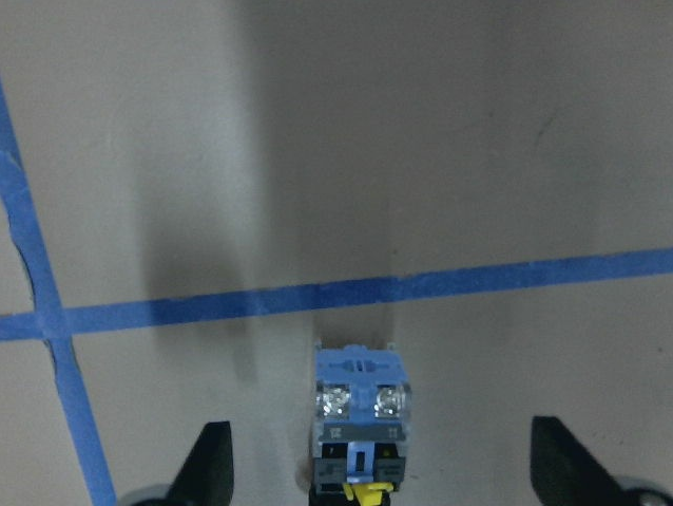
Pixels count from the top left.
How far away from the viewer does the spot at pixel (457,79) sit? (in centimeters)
15.4
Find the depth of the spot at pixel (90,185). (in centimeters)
15.7
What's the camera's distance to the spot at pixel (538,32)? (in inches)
6.0
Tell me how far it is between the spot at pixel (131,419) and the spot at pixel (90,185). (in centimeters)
8.8
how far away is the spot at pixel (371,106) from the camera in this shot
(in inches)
6.1
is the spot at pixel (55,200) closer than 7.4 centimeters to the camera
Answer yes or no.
no
